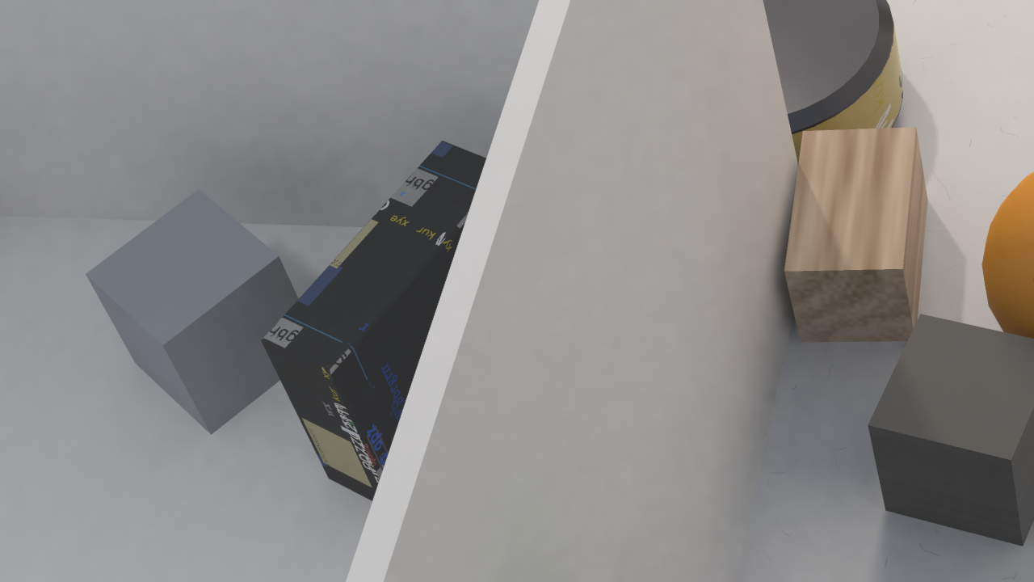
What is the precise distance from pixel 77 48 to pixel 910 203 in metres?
0.263

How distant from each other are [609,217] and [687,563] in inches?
4.68

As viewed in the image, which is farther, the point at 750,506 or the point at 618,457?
the point at 750,506

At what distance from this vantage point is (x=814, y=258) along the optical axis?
0.709 meters

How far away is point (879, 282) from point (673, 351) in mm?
115

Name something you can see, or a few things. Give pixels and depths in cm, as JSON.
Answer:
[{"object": "cube", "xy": [198, 307], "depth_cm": 73.3}]

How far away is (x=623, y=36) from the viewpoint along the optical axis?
22.10 inches

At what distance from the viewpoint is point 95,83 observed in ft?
2.552

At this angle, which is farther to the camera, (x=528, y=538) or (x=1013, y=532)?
(x=1013, y=532)

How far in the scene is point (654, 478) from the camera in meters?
0.601

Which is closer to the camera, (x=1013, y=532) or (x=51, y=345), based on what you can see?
(x=1013, y=532)

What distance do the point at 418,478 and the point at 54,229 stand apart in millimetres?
415

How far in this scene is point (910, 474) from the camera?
0.666m

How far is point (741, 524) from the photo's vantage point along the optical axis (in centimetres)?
68.7

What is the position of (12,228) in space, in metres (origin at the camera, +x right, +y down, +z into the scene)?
(-0.174, -0.022, 0.842)

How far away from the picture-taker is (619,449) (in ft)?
1.875

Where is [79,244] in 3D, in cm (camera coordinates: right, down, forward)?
(-14.9, -1.6, 82.9)

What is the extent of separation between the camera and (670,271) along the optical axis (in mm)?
607
